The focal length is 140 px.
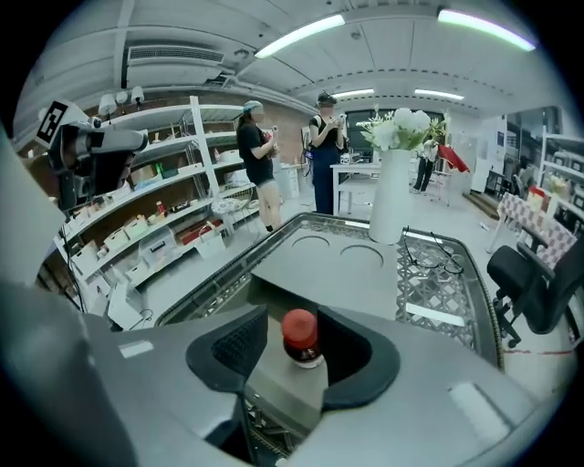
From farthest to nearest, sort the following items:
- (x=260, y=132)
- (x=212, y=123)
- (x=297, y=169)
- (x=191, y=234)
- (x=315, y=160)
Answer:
(x=297, y=169), (x=212, y=123), (x=191, y=234), (x=315, y=160), (x=260, y=132)

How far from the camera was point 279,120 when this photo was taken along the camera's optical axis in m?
3.029

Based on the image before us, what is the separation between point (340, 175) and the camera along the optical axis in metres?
1.362

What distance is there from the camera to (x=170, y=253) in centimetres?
131.9

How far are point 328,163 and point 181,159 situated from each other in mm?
2180

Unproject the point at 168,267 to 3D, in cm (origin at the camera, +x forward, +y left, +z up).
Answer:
(154.9, 177.5, -46.7)

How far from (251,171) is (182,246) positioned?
1.335m

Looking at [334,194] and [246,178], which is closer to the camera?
[334,194]

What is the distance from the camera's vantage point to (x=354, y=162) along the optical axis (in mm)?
1239

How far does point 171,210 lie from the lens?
4.989ft

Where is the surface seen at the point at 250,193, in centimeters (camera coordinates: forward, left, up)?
(256.1, 82.0, 80.4)

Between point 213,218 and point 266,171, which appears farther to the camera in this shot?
point 213,218

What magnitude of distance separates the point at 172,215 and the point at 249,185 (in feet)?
4.054

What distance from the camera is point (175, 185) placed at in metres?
1.684

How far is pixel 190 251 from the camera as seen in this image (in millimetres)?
1861

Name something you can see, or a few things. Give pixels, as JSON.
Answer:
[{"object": "small red-capped bottle", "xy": [301, 339]}]

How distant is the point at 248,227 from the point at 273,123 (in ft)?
9.087

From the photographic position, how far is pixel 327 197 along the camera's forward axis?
1569 millimetres
